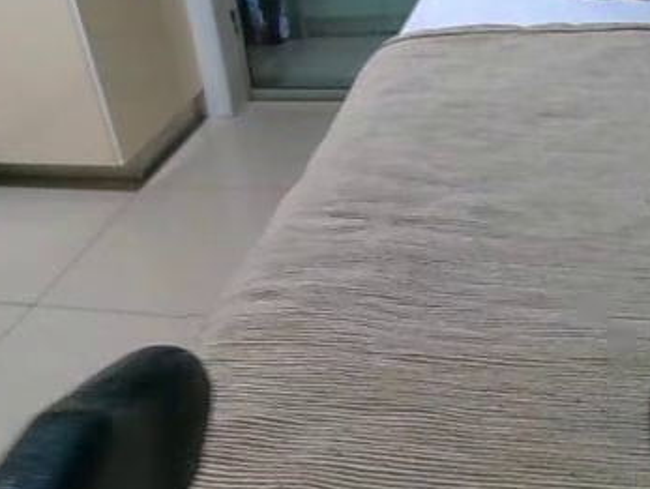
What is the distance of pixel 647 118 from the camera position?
0.928ft

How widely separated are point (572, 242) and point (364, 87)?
16.5 centimetres

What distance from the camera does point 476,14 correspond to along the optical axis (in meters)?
0.423

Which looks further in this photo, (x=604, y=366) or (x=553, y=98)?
(x=553, y=98)

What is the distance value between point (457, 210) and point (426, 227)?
1.4cm

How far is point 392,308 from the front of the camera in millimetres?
197

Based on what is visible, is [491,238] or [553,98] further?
[553,98]

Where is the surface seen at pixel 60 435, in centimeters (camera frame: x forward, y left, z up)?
(7.2, 2.5, -1.8)

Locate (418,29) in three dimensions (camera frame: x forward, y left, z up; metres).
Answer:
(0.411, -0.050, 0.114)

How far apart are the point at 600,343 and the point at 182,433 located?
114mm

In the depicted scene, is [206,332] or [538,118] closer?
[206,332]

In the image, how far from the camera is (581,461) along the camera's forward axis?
0.477 feet

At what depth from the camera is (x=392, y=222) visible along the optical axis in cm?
23.6

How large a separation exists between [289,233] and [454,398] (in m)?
0.091

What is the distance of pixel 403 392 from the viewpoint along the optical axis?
0.554ft

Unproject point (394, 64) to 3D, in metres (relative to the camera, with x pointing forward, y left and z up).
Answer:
(0.369, -0.034, 0.085)

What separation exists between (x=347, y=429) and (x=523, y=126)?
0.170 m

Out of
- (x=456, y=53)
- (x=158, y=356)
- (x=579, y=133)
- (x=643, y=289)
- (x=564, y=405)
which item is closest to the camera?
(x=158, y=356)

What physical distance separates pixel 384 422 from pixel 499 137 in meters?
0.152

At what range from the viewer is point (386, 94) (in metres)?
0.334

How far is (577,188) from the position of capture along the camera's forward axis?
243mm

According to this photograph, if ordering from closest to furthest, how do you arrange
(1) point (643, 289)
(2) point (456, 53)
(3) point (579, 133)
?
(1) point (643, 289)
(3) point (579, 133)
(2) point (456, 53)

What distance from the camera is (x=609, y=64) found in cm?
33.7
